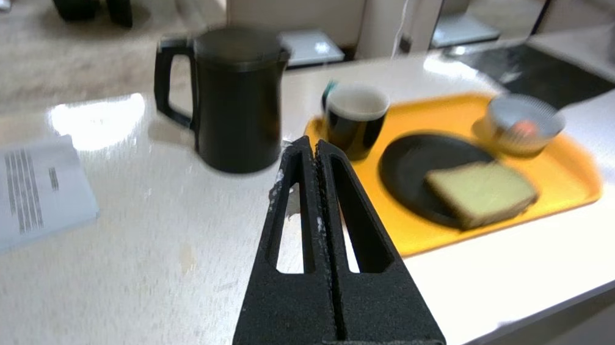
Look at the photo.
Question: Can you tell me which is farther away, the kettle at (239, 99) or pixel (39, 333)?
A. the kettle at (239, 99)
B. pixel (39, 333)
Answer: A

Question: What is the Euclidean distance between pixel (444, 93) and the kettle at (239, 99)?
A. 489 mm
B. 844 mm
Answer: A

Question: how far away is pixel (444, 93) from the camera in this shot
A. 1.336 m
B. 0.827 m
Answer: B

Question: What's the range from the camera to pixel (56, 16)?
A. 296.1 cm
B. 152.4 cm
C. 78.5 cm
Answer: A

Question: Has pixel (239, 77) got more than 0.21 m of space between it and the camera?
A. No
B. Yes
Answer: B

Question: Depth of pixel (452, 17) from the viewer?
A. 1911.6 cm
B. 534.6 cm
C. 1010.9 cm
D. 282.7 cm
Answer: D

